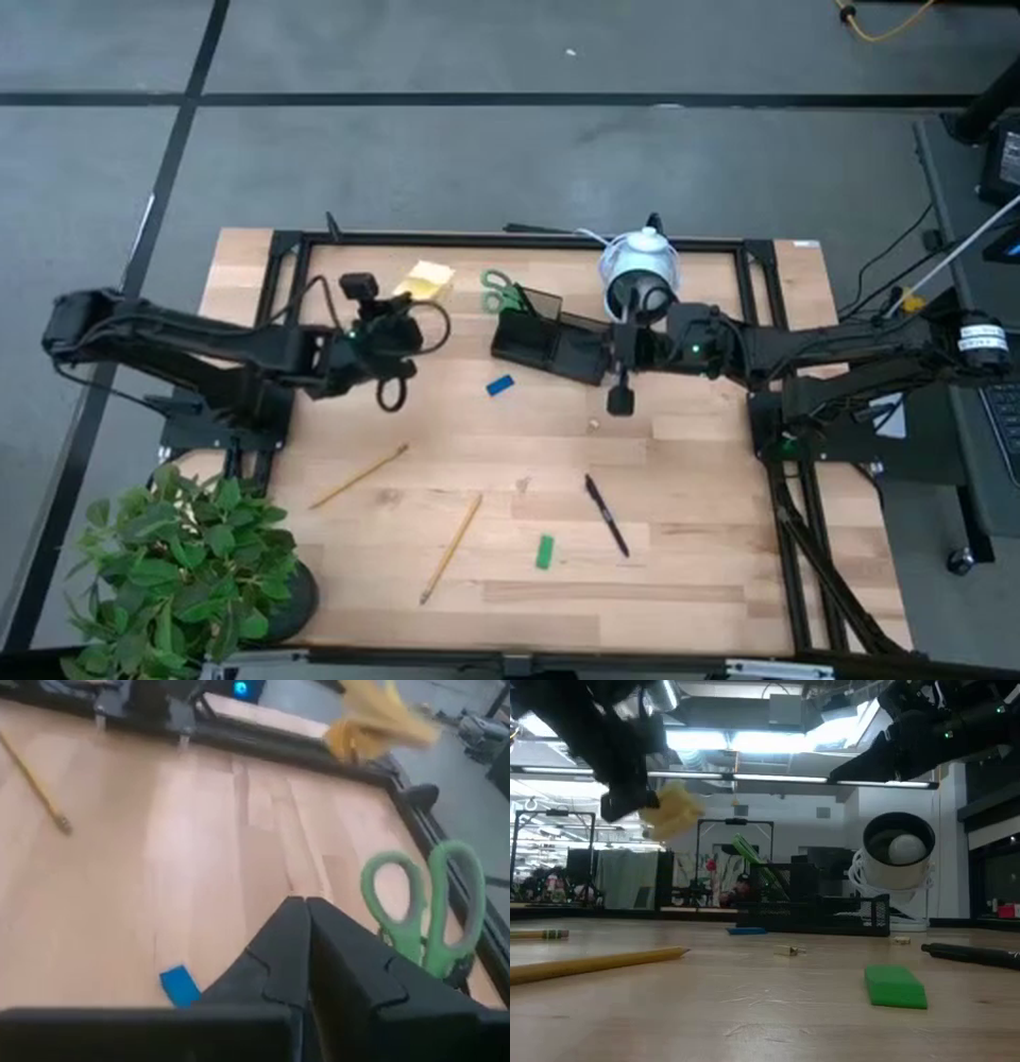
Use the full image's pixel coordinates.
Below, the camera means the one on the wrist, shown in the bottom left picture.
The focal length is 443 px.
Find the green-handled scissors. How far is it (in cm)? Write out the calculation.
Location: (420, 902)
Edge pixels: (378, 921), (486, 902)
Span in the image = √((486 - 378)² + (921 - 902)²) = 110 px
Real span ≈ 7.0 cm
Depth = focal length · real span / span in the image = 443 · 7.0 / 110 = 28.2 cm
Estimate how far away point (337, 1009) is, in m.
0.07
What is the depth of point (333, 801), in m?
0.60
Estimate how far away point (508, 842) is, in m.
2.63
